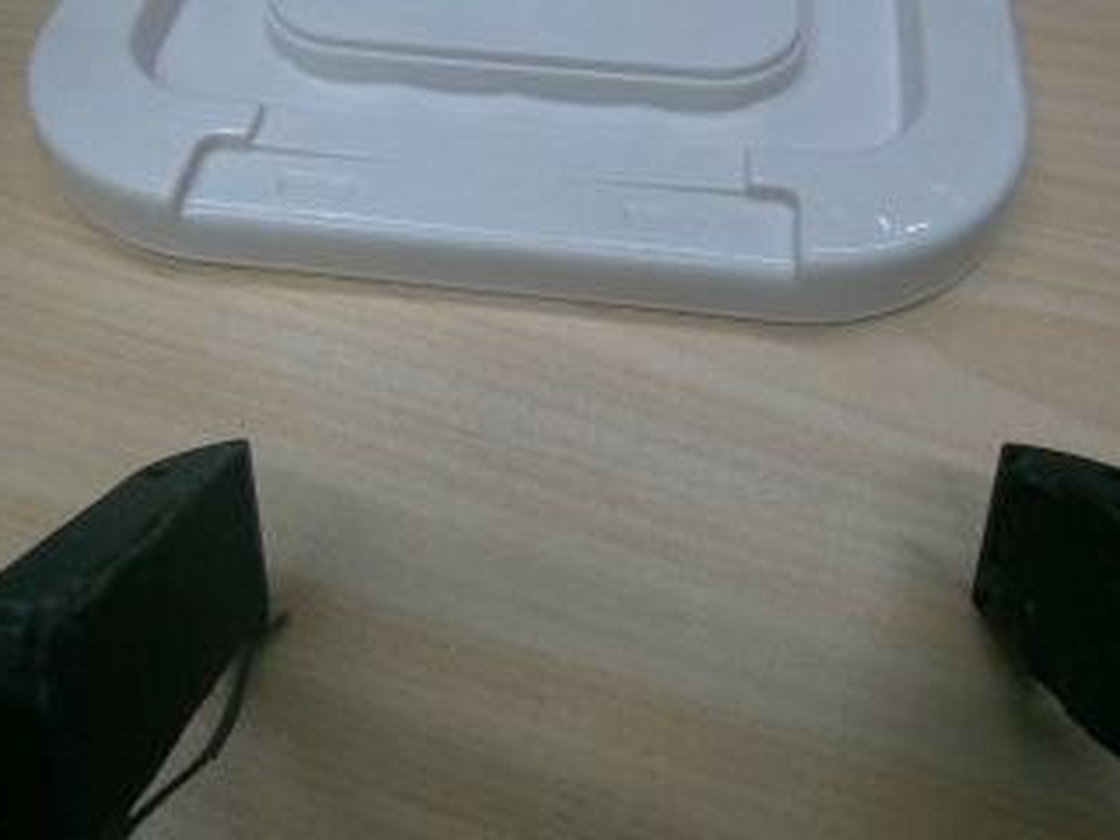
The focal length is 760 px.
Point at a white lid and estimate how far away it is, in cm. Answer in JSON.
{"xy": [691, 155], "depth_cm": 12.3}
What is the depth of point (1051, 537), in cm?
7.4
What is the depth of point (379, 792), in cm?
8.8
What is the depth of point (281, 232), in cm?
11.6
